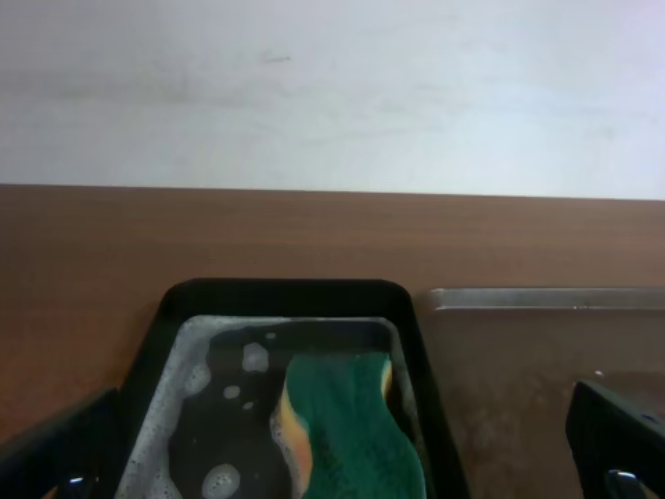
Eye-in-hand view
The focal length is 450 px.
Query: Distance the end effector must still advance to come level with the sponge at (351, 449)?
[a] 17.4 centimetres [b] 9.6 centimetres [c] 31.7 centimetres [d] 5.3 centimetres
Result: b
